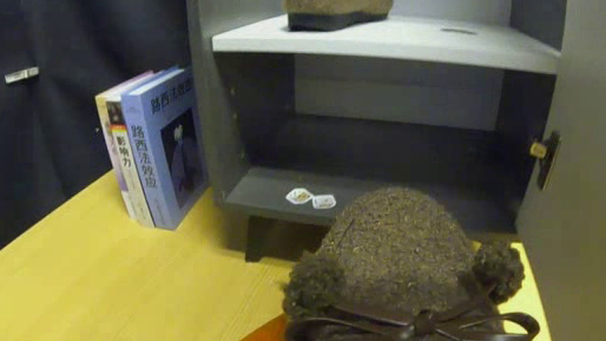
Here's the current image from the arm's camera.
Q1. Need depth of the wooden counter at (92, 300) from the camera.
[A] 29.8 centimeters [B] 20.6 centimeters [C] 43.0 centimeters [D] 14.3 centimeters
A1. C

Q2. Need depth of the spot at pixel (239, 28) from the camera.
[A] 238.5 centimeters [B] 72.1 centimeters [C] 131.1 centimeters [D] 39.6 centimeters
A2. D

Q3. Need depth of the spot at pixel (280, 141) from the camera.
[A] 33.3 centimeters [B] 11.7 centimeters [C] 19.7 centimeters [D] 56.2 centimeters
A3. D

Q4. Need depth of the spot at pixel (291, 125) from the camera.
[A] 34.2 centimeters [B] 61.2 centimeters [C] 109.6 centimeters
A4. B

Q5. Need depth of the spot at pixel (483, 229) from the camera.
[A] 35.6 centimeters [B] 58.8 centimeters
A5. A

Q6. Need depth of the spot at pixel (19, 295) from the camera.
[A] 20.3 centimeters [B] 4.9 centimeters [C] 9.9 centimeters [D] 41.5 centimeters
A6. D

